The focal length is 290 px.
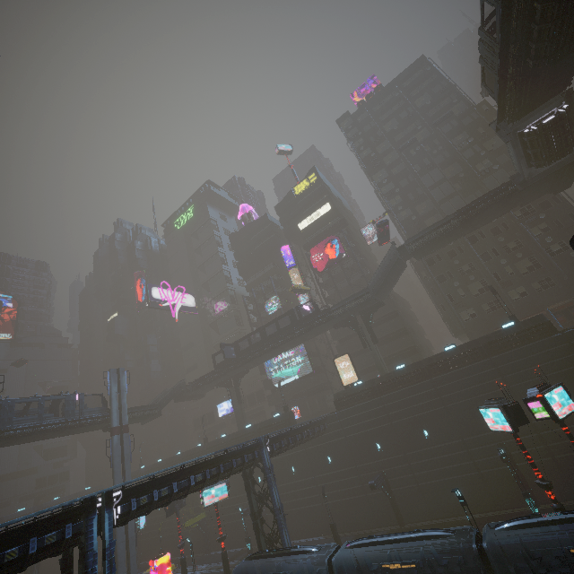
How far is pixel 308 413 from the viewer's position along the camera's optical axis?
162 feet

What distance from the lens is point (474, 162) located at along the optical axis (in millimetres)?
41688

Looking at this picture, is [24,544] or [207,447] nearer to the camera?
[24,544]

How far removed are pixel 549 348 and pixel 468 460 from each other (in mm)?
12908

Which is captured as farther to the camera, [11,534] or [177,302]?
[177,302]

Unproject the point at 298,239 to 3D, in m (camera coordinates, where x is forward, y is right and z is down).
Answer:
(61.62, 2.41, -10.30)

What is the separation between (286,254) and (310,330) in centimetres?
2782

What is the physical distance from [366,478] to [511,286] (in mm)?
29393

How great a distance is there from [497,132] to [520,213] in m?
15.4

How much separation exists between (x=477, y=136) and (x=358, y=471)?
4979cm

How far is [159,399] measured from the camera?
46.7 meters

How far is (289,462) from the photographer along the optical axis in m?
38.1

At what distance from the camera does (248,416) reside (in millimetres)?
61594

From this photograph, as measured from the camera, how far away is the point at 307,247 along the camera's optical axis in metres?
55.9

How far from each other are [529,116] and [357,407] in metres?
34.1

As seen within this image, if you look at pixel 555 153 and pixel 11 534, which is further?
pixel 555 153

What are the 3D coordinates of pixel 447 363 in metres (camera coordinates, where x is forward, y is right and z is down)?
(30.77, 17.16, 8.22)

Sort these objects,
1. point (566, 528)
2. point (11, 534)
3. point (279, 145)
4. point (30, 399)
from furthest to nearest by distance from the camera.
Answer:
point (279, 145), point (30, 399), point (566, 528), point (11, 534)

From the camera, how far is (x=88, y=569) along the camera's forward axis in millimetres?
13641

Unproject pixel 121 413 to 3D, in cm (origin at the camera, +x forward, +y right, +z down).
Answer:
(3966, -2286, 1754)

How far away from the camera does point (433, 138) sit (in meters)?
47.3

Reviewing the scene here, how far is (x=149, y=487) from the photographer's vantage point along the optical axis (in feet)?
56.3

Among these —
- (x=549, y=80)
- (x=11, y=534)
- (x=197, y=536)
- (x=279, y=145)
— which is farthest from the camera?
(x=279, y=145)
